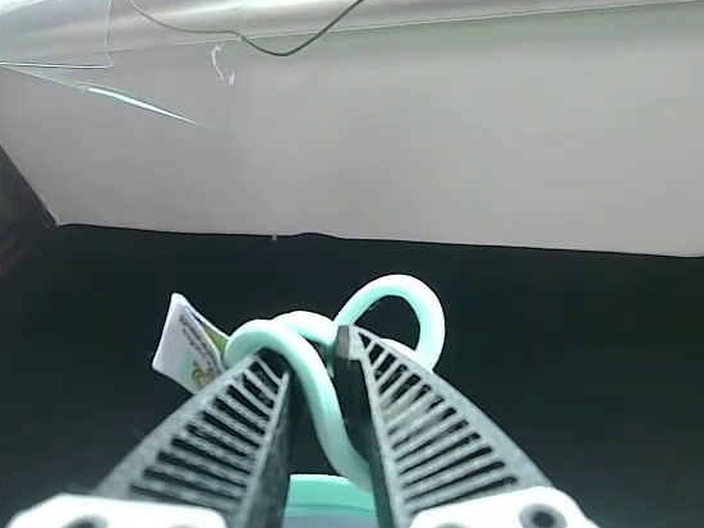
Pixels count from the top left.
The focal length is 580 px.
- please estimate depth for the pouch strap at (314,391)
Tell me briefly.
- The distance between the lens and the pouch strap at (314,391) is 0.118 metres.
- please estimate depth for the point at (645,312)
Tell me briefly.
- The distance between the lens and the point at (645,312) is 0.489 metres.
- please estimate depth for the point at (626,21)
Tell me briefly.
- The distance between the lens and the point at (626,21) is 0.346 metres.
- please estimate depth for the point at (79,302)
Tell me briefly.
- The distance between the lens and the point at (79,302) is 0.592 metres.
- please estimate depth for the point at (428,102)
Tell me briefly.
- The distance between the lens and the point at (428,102) is 0.423 metres.
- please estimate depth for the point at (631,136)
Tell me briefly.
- The distance between the lens and the point at (631,136) is 0.406 metres.
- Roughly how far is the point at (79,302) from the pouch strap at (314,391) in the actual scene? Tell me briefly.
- As the crow flies, the point at (79,302) to the pouch strap at (314,391) is 0.545 metres.
